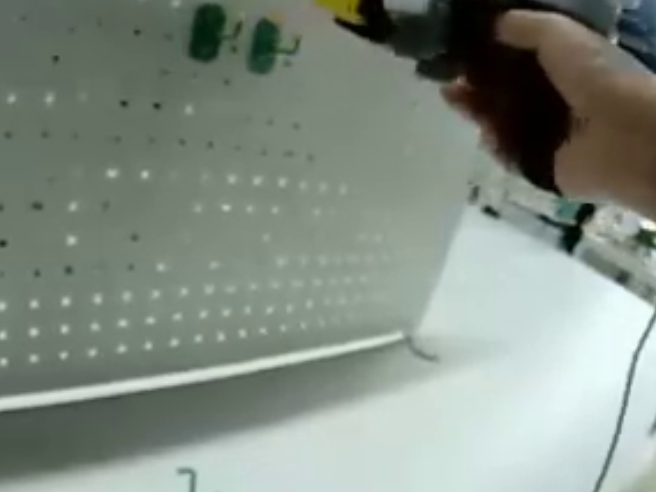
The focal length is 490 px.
the spot at pixel (523,442) depth (centimetres) = 53.3
the pegboard @ (61,181) distance from viewpoint (centimetres) = 29.9
line length the spot at pixel (416,257) to the pegboard @ (61,181) (centimetres) = 44.4
distance from camera to the spot at pixel (416,257) (centimetres) = 62.7
the spot at pixel (359,15) distance from viewpoint (centimetres) = 27.7
